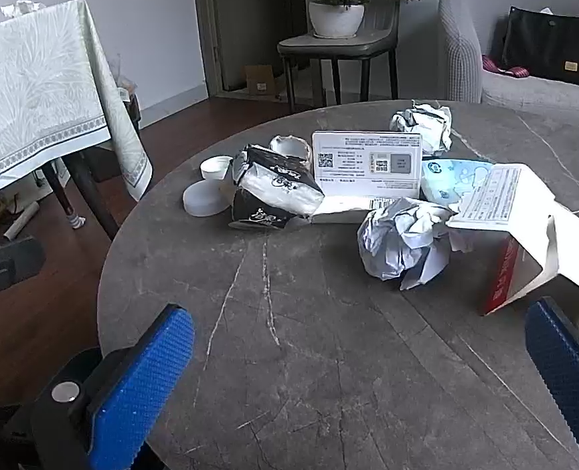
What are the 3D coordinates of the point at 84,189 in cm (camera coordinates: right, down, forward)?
(-48.0, -9.0, 86.4)

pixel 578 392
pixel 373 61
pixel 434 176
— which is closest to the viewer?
pixel 578 392

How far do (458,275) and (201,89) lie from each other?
8.394 ft

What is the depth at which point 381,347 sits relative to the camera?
189 millimetres

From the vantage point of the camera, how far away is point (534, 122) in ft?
1.273

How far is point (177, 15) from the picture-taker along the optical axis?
7.062 ft

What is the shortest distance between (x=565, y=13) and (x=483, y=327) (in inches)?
55.93

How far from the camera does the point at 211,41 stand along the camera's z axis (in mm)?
2360

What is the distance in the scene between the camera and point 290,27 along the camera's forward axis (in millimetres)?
2652

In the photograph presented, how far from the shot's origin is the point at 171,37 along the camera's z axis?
2185 mm

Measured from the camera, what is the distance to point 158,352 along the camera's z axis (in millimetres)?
98

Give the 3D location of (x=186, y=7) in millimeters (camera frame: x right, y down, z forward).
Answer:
(-681, -1351, 2178)

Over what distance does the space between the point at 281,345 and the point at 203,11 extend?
2.568 meters

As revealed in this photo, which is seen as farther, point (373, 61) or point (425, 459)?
point (373, 61)

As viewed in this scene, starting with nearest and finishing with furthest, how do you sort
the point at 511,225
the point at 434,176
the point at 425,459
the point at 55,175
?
1. the point at 425,459
2. the point at 511,225
3. the point at 434,176
4. the point at 55,175

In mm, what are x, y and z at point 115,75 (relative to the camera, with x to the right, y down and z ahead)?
(-797, -671, 1610)

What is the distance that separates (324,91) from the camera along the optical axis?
2.037 meters

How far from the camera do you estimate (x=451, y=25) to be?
35.23 inches

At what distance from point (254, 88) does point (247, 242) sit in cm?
231.7

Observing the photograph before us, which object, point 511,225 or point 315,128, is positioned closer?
point 511,225

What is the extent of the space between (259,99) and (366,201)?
224.4 centimetres

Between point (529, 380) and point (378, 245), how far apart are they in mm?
102
